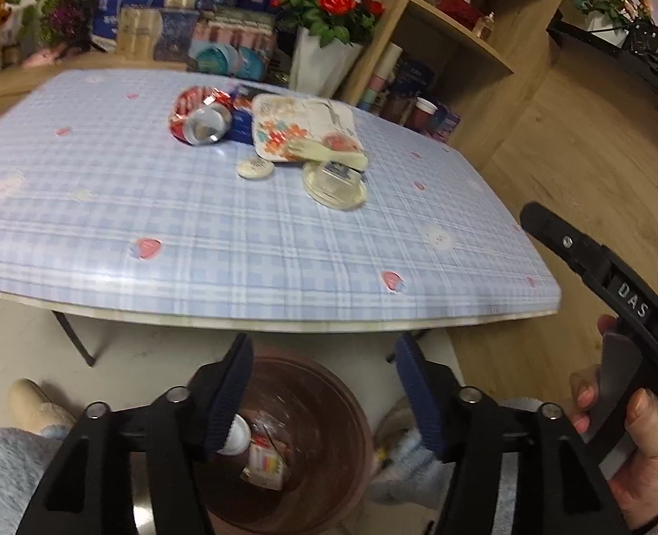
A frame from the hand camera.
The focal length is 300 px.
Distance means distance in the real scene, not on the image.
Going straight from the spot at pixel 150,99 to the spot at pixel 366,469 covers 66.4 centimeters.
Comparing how far the spot at pixel 237,224 and the spot at pixel 437,355 are from the camera, the nearer is the spot at pixel 237,224.
The distance from the camera to the spot at pixel 418,498 is 35.9 centimeters.
